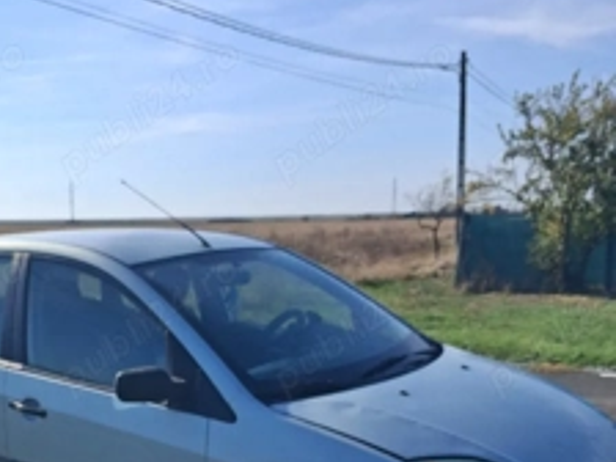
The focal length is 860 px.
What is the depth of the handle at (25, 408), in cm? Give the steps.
Edge pixels: (8, 405), (47, 411)
Actual size: about 15.3 cm
Apparent size = sqrt((47 - 8)^2 + (411 - 405)^2) = 39 px
Distance = focal length * actual size / apparent size = 860 * 15.3 / 39 = 337.4 cm
